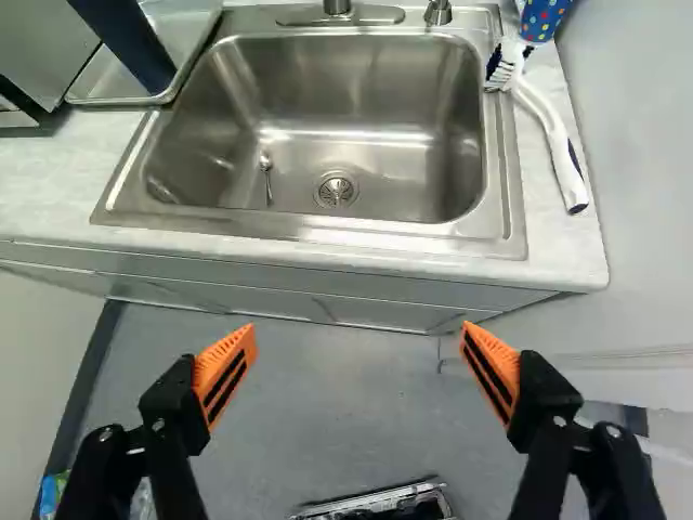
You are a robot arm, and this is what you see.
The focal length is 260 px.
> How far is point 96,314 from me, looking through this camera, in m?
1.14 m
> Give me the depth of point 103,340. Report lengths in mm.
1144 mm
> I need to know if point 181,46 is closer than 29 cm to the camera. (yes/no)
No
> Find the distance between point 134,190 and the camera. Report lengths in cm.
39 cm
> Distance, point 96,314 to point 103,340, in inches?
5 in
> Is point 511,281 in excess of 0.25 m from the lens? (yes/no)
Yes
